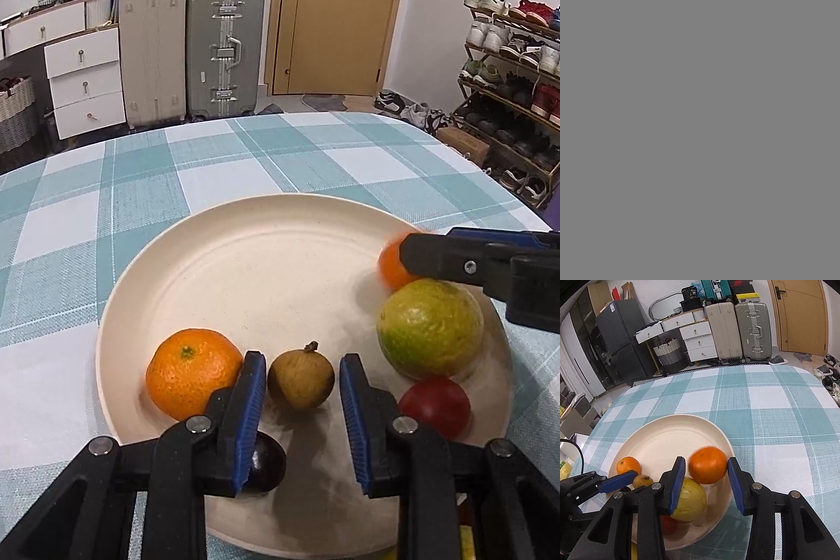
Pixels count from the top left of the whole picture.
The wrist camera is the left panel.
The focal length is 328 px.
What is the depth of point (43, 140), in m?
1.232
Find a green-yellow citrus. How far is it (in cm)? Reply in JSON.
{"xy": [430, 328], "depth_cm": 13.6}
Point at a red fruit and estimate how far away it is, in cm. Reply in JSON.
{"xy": [435, 405], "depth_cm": 13.3}
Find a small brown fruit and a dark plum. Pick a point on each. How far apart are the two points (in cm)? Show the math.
Small brown fruit: pixel (301, 381), depth: about 12.8 cm
Dark plum: pixel (265, 463), depth: about 11.5 cm
Gap in the image plane: about 3.5 cm
Depth gap = 12.8 - 11.5 = 1.3 cm
Total distance = sqrt(gap in the image plane^2 + depth gap^2) = sqrt(3.5^2 + 1.3^2) = 3.7 cm
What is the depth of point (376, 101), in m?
2.247
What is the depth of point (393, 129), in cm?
46.3
